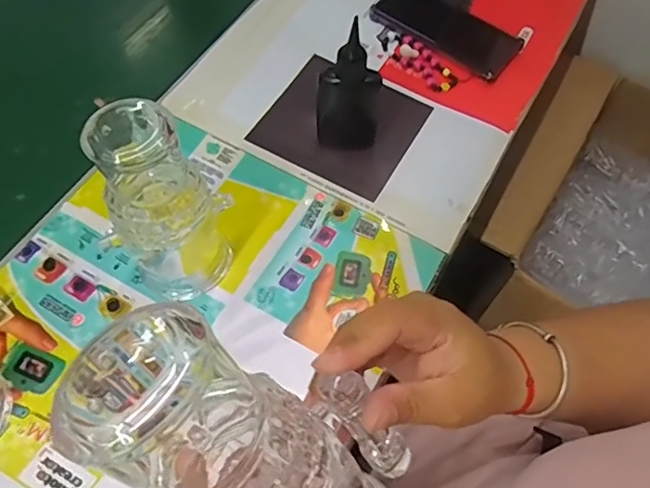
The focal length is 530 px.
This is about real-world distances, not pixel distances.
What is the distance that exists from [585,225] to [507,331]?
0.497 m

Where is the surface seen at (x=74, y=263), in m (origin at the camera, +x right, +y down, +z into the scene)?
(-0.217, 0.018, 0.469)

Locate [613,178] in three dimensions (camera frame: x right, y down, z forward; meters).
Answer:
(0.439, -0.099, 0.808)

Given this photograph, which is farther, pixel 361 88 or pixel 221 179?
pixel 221 179

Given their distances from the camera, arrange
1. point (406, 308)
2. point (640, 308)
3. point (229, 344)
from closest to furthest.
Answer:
point (406, 308)
point (640, 308)
point (229, 344)

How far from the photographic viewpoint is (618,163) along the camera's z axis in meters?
0.830

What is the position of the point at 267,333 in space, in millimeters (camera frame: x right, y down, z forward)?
(-48, 75, 444)

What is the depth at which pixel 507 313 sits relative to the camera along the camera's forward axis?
0.652m

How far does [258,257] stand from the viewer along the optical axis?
478mm

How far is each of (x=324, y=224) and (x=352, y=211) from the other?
0.099 ft

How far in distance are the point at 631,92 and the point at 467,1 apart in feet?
0.964

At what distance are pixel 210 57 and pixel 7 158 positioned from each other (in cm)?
22.9

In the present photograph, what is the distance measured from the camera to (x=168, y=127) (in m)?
0.334

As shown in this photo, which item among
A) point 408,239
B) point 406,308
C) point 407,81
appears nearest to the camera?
point 406,308

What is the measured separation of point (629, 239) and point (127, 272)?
0.673 meters

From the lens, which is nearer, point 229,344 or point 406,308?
point 406,308

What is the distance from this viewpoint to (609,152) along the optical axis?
0.831 metres

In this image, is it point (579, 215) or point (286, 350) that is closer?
point (286, 350)

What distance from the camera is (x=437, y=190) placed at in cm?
52.3

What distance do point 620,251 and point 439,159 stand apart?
377mm

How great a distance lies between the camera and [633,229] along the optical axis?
30.02 inches

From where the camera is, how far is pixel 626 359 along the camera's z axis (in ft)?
1.129

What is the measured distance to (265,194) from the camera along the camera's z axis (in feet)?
1.677
